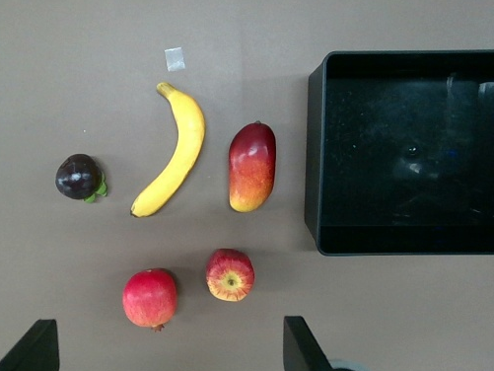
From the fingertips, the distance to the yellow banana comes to 0.36 m.
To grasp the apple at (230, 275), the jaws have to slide right.
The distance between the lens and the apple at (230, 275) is 0.51 m.
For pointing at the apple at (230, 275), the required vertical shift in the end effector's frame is down.
